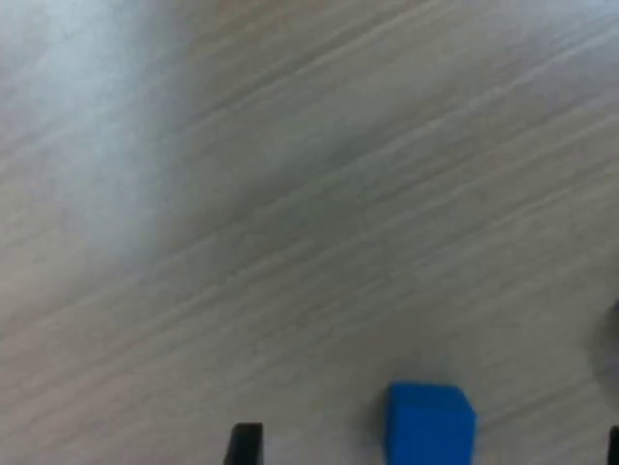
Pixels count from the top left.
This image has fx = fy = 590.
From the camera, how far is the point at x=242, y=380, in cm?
I'd estimate 21.3 centimeters.
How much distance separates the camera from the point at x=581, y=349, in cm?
I'd estimate 20.9 centimeters.
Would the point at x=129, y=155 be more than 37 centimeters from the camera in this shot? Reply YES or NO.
NO
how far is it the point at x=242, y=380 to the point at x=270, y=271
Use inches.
~1.6 inches
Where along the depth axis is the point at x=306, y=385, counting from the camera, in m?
I'd estimate 0.213 meters.
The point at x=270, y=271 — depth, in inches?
About 8.3 inches from the camera.
